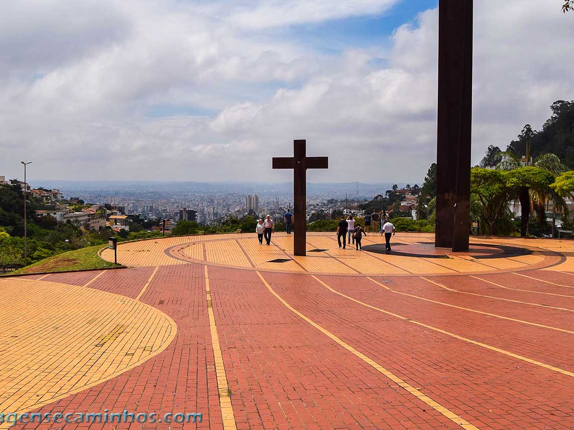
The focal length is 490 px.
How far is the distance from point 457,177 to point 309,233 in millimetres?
12186

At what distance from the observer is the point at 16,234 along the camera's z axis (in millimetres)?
58674

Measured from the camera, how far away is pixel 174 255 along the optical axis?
19831mm

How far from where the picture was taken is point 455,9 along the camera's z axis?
2016 centimetres

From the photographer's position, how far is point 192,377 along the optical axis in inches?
232

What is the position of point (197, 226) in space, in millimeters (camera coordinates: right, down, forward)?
(-6313, 821, 34592)

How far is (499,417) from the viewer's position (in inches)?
189

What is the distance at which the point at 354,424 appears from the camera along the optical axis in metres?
4.62

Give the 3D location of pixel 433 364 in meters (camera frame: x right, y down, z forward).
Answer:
(1.97, 2.01, 6.58)

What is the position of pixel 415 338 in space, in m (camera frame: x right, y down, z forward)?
(2.10, 2.03, 8.00)

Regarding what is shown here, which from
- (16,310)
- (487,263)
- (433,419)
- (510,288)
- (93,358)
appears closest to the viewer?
(433,419)

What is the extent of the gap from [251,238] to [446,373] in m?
21.6

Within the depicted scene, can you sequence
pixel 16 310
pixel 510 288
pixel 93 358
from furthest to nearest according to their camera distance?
1. pixel 510 288
2. pixel 16 310
3. pixel 93 358

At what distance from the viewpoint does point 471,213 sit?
30.9 metres

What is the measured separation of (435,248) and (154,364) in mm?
17167

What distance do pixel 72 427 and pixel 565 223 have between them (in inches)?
1275

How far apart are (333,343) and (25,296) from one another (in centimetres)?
808

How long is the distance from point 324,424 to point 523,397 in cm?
232

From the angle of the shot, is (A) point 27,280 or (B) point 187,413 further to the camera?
(A) point 27,280

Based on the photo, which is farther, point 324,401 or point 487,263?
point 487,263

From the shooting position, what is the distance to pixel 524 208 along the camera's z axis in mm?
28310

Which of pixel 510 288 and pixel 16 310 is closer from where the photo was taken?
pixel 16 310

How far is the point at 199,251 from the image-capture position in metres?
21.2
